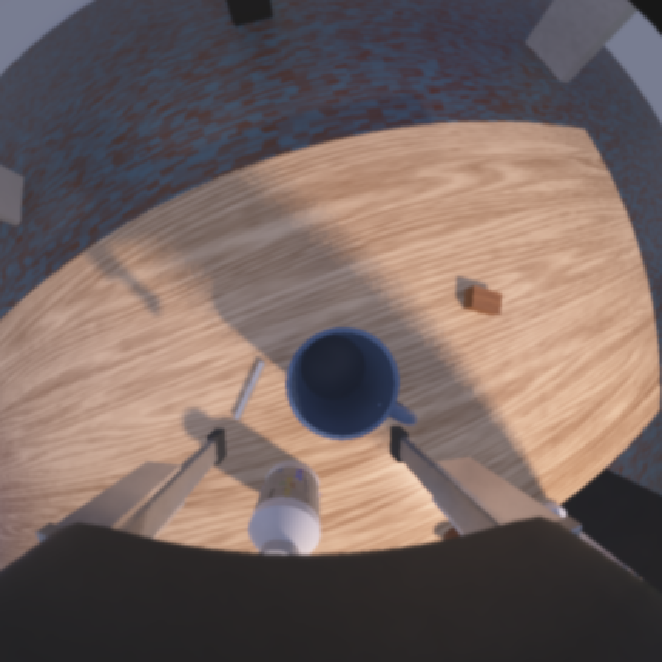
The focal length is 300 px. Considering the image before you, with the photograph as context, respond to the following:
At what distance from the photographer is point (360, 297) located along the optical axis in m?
0.288

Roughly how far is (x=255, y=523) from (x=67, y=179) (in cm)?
166.9

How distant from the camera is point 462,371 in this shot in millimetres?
291

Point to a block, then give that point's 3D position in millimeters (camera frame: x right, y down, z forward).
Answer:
(482, 300), at (154, -33, 275)

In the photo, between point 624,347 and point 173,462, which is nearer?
point 173,462

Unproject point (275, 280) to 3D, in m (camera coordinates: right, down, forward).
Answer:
(-0.054, -0.050, 0.285)

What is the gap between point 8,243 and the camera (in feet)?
2.841

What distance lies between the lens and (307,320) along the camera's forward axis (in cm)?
28.5

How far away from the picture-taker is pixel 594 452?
0.300 metres

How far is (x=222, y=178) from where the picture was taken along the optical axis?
0.286 meters

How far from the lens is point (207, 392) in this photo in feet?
0.912

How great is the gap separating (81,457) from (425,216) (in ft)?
1.701

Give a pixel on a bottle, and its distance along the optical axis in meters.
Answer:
(287,511), 0.188 meters

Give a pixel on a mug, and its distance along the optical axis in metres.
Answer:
[341,378], 0.281 metres

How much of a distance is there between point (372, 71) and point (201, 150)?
0.840 m

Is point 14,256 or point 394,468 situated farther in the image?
point 14,256

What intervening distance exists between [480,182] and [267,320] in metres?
0.299

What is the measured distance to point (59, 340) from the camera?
0.269m

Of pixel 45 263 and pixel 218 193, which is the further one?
pixel 45 263

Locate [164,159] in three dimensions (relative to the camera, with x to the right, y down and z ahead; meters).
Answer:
(-0.647, -0.707, 0.923)
